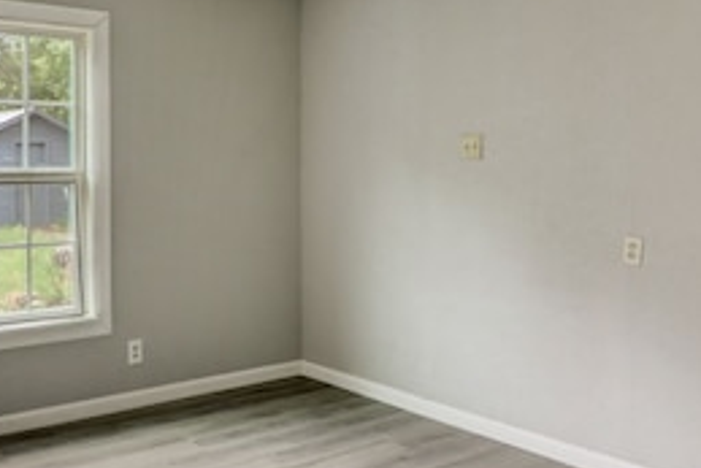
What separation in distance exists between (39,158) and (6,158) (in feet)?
0.55

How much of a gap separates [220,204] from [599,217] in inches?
78.3

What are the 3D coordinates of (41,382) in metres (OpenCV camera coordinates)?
(-1.54, 0.74, 3.82)

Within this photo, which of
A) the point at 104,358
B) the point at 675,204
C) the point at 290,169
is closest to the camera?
the point at 675,204

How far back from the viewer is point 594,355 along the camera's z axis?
12.1 ft

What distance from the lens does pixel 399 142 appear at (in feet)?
14.3

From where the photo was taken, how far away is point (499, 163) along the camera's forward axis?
3947mm

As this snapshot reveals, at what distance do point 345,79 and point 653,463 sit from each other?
7.99 ft

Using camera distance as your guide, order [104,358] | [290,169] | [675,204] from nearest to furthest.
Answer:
1. [675,204]
2. [104,358]
3. [290,169]

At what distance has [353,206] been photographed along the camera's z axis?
4.66m

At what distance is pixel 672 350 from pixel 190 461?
2.03 metres

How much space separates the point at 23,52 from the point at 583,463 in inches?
125

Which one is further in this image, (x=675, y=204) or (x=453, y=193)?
(x=453, y=193)

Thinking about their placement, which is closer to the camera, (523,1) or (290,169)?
(523,1)

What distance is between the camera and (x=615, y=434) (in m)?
3.64

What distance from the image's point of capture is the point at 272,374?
15.9 feet

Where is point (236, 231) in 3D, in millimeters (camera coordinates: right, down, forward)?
(-678, -22, 4599)

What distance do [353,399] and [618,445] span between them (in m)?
1.46

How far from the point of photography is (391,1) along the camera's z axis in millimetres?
4331

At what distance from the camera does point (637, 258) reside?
3508 mm

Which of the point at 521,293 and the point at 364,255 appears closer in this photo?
the point at 521,293

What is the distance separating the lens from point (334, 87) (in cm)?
468

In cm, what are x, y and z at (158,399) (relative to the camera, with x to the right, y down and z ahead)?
(-106, 89, 429)
